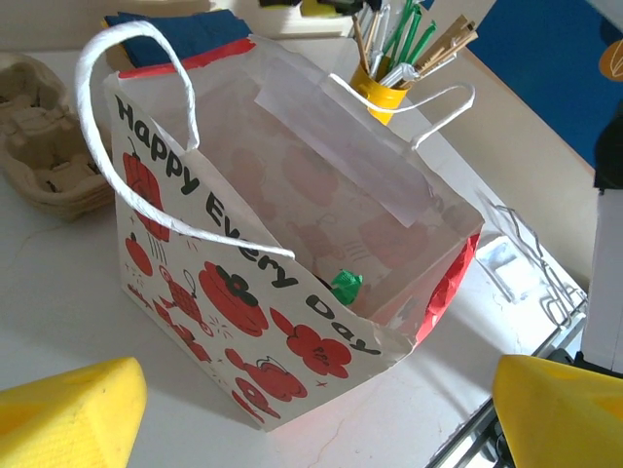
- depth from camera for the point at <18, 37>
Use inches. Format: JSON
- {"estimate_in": 20.9}
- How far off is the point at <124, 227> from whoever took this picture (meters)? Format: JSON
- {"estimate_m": 0.294}
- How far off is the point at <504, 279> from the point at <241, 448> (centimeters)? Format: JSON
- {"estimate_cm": 45.8}
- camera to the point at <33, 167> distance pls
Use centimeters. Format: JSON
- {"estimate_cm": 39.3}
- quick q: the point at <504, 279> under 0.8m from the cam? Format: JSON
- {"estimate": true}
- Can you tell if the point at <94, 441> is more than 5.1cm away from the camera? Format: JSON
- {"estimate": true}
